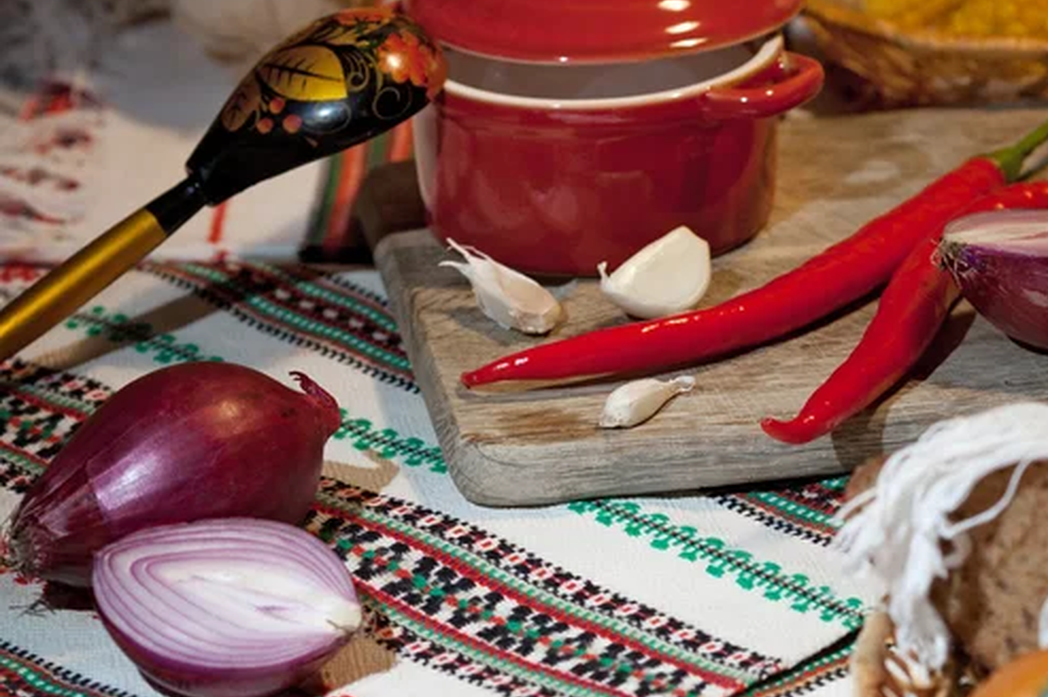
the dark rye bread further from lens than the red ceramic pot Nope
How far off is the long red chili pepper near (781,292) from whoever took this picture? Roughly is fine. Use a full sentence. From the look of it, the long red chili pepper near (781,292) is 78 centimetres from the camera.
Looking at this photo, what's the depth of the spot at pixel (857,304)? Roughly is fine. Use a full sentence. In camera coordinates, the spot at pixel (857,304) has a depth of 82 centimetres.
Estimate depth: the halved red onion near (226,606). Roughly is fine. Use a full sentence. From the viewpoint of this photo, the halved red onion near (226,606) is 65 centimetres away.
Depth order question: does the spot at pixel (149,513) come after the spot at pixel (683,243) going away from the camera? Nope
